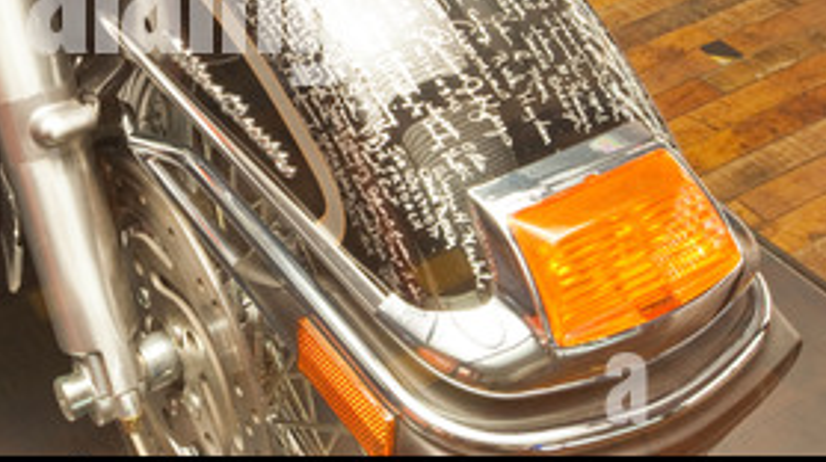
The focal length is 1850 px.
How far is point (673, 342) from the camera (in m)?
1.093
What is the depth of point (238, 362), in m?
1.294
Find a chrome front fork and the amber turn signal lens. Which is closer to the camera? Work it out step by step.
Chrome front fork: pixel (13, 57), depth ≈ 126.9 cm
Amber turn signal lens: pixel (623, 247), depth ≈ 107.3 cm
Depths: 107.3 < 126.9
Closer: amber turn signal lens
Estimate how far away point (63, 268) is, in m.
1.307
